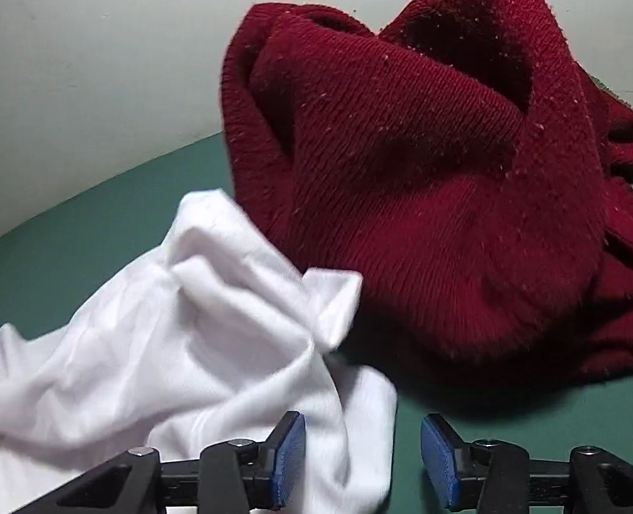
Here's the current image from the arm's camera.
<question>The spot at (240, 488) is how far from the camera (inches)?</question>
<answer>About 3 inches.</answer>
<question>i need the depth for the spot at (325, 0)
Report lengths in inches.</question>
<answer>About 14 inches.</answer>
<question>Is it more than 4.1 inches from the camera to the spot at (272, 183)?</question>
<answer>Yes.</answer>
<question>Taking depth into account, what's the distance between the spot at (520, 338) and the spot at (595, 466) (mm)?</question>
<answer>About 65 millimeters.</answer>
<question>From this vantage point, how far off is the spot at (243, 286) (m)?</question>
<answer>About 0.16 meters.</answer>
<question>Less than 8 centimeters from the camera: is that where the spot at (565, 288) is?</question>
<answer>No.</answer>
